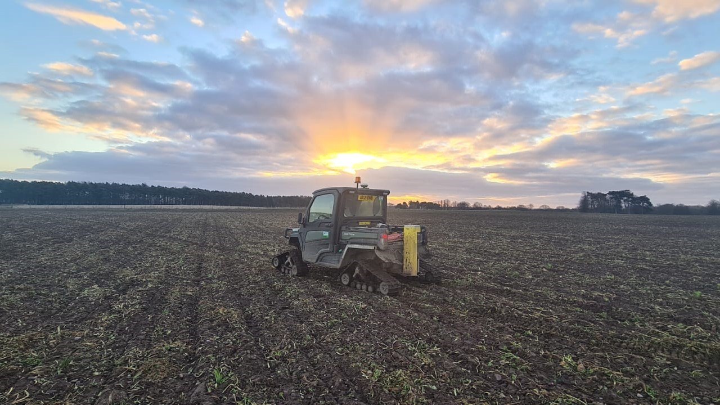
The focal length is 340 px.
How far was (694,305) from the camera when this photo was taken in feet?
26.7

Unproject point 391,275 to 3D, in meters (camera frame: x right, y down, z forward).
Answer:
(0.93, 2.18, 10.10)

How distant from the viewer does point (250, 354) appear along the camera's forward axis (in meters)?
5.28

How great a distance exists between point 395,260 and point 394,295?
97 cm

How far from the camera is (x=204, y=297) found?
27.9ft

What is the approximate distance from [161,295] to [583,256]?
1723 cm

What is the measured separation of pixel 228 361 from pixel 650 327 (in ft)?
25.4

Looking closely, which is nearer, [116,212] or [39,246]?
[39,246]

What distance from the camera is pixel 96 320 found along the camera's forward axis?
672 centimetres

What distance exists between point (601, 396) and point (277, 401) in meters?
3.98

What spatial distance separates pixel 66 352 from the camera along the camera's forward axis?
5258 millimetres

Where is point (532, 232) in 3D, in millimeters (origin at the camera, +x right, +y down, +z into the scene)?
(15055, 2579, 29469)

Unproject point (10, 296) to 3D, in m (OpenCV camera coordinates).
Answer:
(-8.73, 2.34, 8.43)

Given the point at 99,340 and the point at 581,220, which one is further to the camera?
the point at 581,220

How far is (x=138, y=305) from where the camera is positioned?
7.72 meters

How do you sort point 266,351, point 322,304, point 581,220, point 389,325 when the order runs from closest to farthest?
point 266,351, point 389,325, point 322,304, point 581,220

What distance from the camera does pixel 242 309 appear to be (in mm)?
7598

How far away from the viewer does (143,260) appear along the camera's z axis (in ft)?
45.4

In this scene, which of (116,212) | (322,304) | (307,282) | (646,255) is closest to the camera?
(322,304)

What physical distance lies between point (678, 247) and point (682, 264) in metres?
8.39

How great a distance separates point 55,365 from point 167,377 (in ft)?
5.71

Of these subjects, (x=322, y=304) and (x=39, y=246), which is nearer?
(x=322, y=304)

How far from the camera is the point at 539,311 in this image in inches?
293
